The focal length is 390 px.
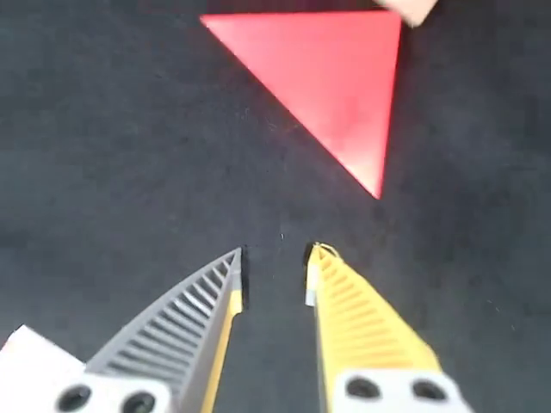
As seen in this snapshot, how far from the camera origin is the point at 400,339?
0.09m

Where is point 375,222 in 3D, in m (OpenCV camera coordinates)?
(0.051, 0.010, 0.181)

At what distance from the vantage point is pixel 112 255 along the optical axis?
0.21 meters

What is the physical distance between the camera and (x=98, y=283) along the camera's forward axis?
216 millimetres

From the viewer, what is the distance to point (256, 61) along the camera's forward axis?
157 millimetres

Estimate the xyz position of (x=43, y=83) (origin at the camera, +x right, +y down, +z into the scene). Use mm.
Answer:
(-97, -52, 172)

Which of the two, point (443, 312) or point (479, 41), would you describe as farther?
point (443, 312)

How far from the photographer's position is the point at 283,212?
185 millimetres

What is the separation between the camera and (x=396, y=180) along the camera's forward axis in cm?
17.2

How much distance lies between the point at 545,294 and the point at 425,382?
15.4cm

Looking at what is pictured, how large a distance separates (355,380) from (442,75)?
0.12 metres

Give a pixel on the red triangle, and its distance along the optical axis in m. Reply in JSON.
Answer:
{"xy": [336, 86], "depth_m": 0.156}

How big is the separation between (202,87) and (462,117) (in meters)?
0.11

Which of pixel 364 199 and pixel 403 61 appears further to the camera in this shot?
pixel 364 199

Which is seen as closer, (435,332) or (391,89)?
(391,89)

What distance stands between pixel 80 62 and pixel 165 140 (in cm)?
4.7

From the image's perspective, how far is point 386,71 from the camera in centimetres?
15.2

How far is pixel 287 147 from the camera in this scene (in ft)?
0.56
